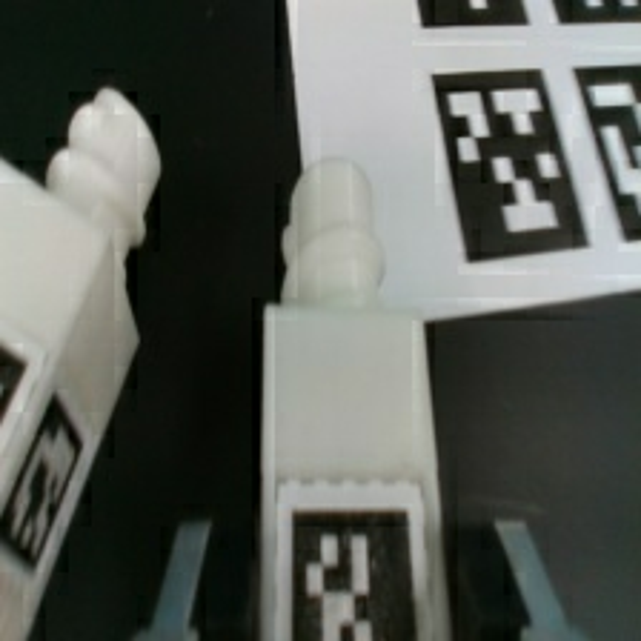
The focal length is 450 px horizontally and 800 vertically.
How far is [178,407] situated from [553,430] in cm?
11.2

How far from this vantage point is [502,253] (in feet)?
0.505

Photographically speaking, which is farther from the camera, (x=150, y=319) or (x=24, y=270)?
(x=150, y=319)

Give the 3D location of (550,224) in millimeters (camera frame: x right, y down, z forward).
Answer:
(80, -18, 160)

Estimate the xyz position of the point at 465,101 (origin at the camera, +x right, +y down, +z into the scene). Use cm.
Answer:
(5.3, -4.5, 17.1)

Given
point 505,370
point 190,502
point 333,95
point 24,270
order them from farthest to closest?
point 333,95 → point 505,370 → point 190,502 → point 24,270

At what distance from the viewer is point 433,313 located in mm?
144

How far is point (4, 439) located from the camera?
0.090 metres

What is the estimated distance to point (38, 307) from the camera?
97 mm

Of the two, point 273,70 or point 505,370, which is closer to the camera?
point 505,370

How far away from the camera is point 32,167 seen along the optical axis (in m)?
0.141

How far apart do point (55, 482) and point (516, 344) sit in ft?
0.430

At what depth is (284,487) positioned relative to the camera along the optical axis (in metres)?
0.078

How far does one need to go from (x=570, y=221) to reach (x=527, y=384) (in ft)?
0.144

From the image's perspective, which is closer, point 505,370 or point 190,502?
point 190,502

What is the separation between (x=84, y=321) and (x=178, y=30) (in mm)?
85

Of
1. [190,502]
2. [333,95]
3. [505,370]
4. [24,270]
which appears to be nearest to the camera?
[24,270]

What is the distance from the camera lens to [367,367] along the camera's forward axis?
0.084 metres

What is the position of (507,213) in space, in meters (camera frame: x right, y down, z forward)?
(0.064, -0.020, 0.159)

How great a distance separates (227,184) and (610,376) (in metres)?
0.129

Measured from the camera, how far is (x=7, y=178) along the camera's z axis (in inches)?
4.10

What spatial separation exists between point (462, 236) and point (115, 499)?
11.5cm

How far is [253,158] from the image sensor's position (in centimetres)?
15.2
